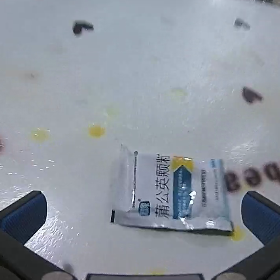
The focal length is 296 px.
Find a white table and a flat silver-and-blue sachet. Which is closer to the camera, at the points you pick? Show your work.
White table: pixel (184, 58), depth ≈ 35.7 cm
Flat silver-and-blue sachet: pixel (170, 194), depth ≈ 23.2 cm
Compare the depths: 23.2 < 35.7
Closer to the camera: flat silver-and-blue sachet
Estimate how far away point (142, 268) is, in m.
0.196
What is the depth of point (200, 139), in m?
0.281
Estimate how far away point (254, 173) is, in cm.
26.7
